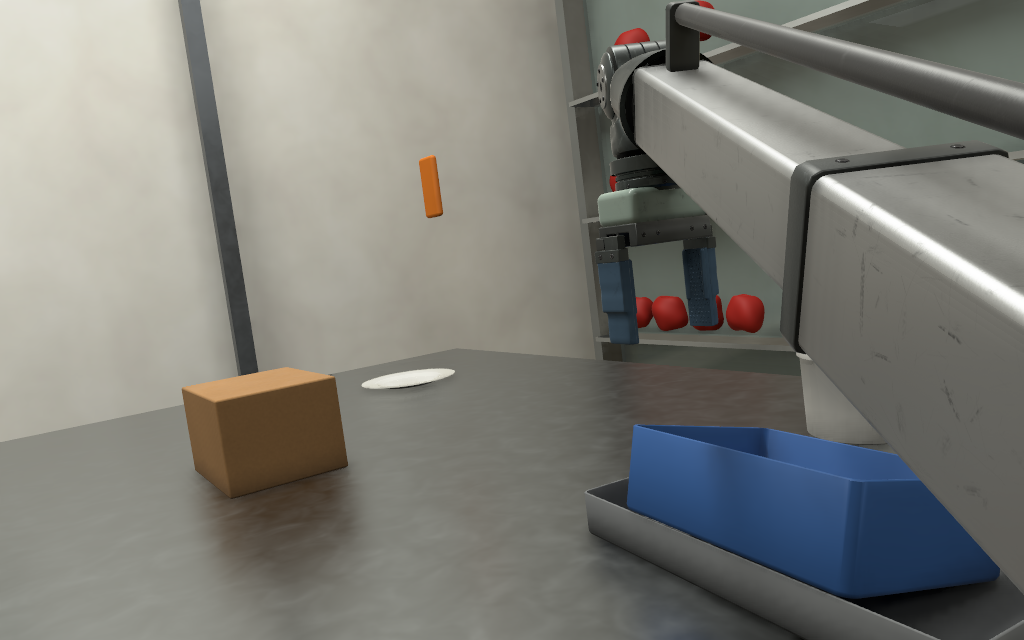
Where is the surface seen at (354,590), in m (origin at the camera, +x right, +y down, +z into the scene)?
(-0.168, 0.288, 0.802)

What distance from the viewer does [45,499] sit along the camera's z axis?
133.7cm

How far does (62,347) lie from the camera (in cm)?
240.4

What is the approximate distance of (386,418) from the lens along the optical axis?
1.666 metres

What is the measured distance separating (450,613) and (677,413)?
30.11 inches

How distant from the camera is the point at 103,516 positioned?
3.900 ft

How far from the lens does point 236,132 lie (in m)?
2.699

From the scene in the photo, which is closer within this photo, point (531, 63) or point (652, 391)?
point (652, 391)

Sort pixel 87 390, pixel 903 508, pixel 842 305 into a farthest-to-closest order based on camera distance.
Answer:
pixel 87 390 > pixel 903 508 > pixel 842 305

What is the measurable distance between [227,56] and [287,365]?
1127mm

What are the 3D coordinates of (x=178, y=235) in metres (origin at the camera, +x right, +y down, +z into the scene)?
(-1.147, -0.291, 2.594)

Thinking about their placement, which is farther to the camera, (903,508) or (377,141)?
(377,141)

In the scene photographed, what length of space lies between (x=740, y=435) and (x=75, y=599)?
2.598ft

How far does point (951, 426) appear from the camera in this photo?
0.707 ft

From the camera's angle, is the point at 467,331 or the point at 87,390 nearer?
the point at 87,390

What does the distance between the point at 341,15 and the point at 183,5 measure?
61.6 centimetres

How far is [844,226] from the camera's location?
10.34 inches

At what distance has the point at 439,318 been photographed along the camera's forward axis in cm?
317.2

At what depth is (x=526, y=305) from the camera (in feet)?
11.234

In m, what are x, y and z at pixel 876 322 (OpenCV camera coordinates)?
(0.121, 0.001, 0.249)

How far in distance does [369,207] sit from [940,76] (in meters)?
2.851

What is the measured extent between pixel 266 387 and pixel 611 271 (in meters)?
0.788

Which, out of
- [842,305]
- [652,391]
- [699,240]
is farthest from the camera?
[652,391]
